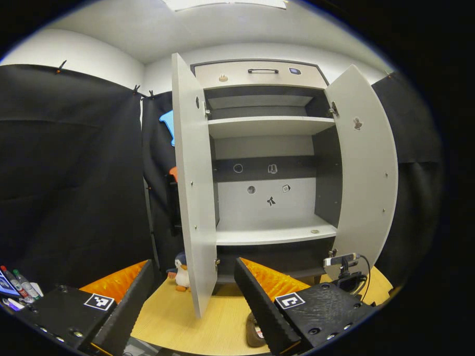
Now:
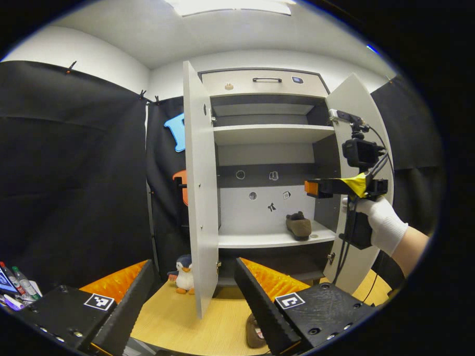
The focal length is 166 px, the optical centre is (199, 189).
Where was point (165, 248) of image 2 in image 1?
[165, 246]
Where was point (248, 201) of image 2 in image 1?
[247, 195]
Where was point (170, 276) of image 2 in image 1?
[169, 274]
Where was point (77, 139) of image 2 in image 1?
[71, 138]
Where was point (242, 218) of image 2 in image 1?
[241, 213]
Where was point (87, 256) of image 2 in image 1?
[86, 255]
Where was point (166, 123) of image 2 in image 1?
[161, 118]
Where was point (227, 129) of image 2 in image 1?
[222, 122]
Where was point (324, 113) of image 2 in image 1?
[323, 105]
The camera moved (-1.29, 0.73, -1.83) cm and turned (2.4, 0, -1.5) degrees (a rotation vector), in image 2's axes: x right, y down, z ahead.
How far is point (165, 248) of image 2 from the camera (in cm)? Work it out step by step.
In image 1: (165, 246)
Lens distortion: too large to triangulate
Depth by eye: about 116.9 cm
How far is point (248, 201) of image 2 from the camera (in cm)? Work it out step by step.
In image 1: (247, 195)
Lens distortion: small
Corrected for the turn = (247, 195) rotated by (-2.4, 0, 1.5) degrees = (247, 203)
Shift in y = 203 - 201 = 2 px, too small to triangulate
Depth by eye: about 74.5 cm
